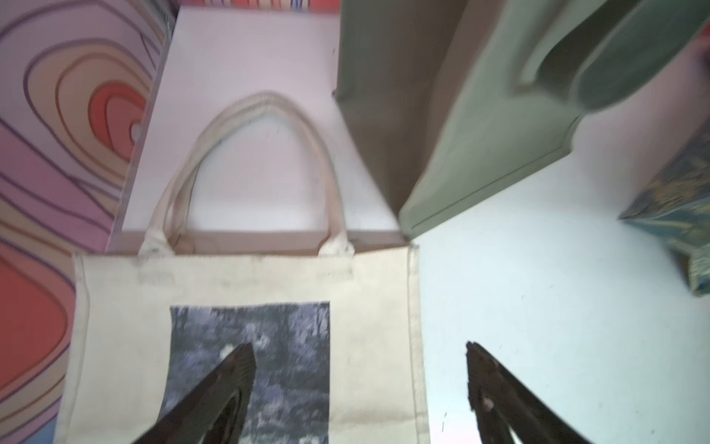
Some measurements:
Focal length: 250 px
- Which one is less far from the gripper tips: the white webbing handle or the grey-green bag at pixel <467, 119>?
- Go with the grey-green bag.
- Compute the lateral displacement of the canvas bag at pixel <361, 289> from the center of the fingertips.
- Around 0.5 cm to the right.
- What advance is still needed to bring the fingertips level with the canvas bag at pixel <361, 289>?
- 14.9 cm forward.
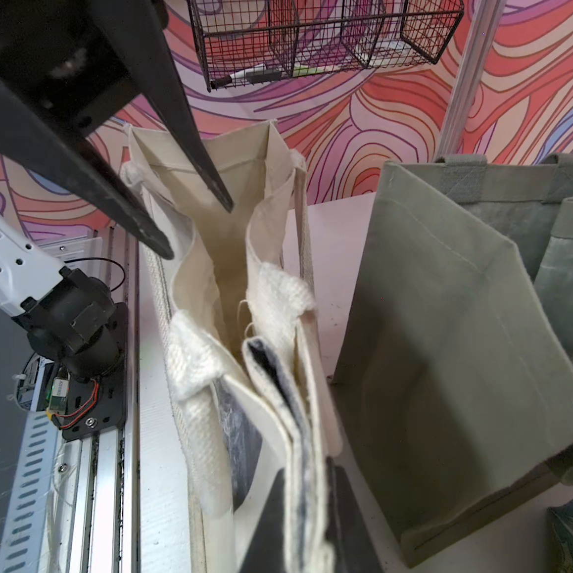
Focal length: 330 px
- Compute the lateral displacement of the grey-green bag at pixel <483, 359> from the center of the fingertips.
- Around 10.3 cm to the right.
- What advance is still needed to bring the fingertips level with the grey-green bag?
- 10.6 cm forward.
